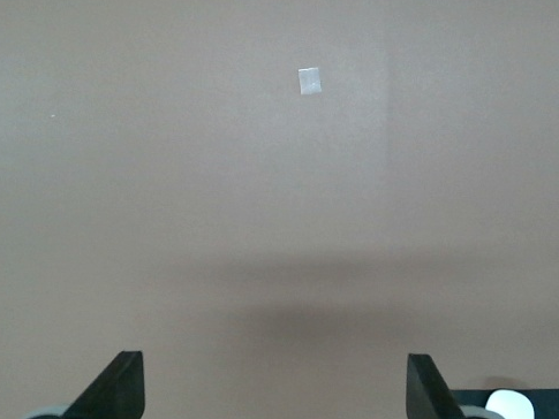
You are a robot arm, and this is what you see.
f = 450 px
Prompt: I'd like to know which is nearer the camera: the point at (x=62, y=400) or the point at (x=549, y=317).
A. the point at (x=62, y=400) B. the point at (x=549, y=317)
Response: B. the point at (x=549, y=317)

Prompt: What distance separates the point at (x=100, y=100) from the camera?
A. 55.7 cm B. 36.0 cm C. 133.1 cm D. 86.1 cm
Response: A. 55.7 cm

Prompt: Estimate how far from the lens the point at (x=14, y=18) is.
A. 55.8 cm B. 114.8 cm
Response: A. 55.8 cm

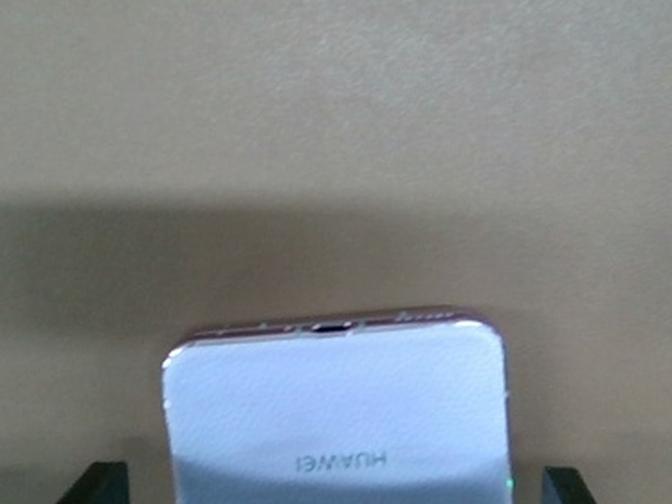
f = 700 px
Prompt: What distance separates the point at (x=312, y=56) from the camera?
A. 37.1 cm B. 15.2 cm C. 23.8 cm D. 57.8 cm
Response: B. 15.2 cm

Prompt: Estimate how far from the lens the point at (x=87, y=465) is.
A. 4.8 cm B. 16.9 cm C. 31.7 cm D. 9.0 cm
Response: B. 16.9 cm

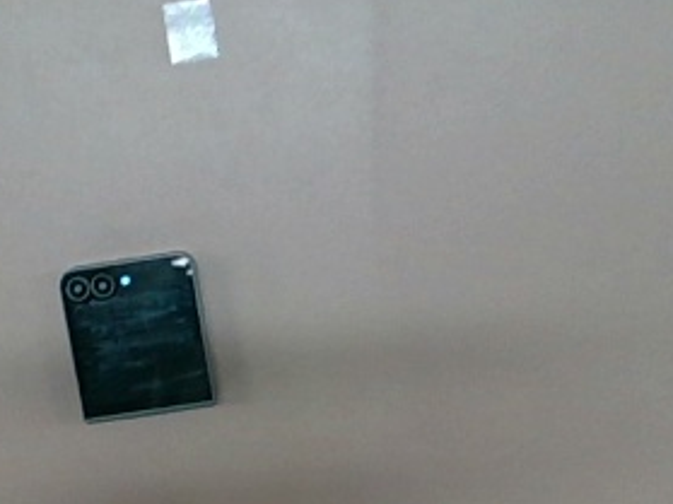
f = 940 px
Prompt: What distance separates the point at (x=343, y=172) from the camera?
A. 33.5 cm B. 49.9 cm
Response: B. 49.9 cm

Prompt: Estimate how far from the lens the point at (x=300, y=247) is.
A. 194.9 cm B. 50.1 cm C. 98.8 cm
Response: B. 50.1 cm

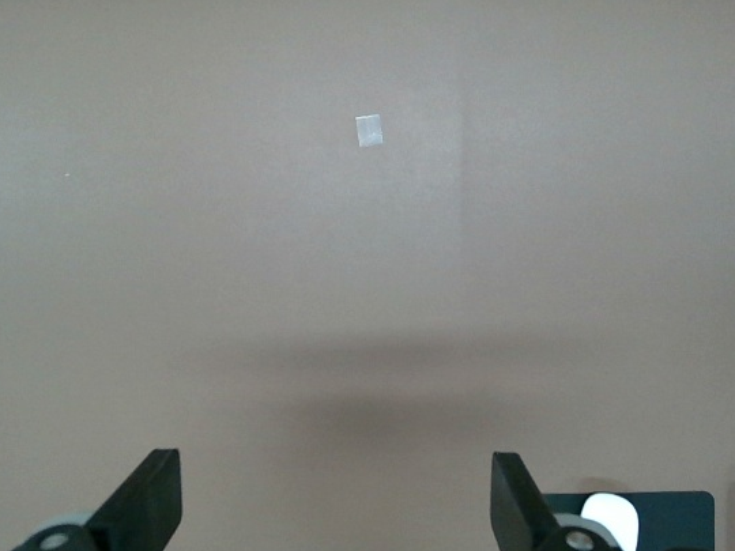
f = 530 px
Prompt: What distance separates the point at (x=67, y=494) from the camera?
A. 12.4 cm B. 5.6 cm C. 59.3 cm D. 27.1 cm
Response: C. 59.3 cm

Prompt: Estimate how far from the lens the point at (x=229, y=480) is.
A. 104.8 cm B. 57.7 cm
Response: B. 57.7 cm

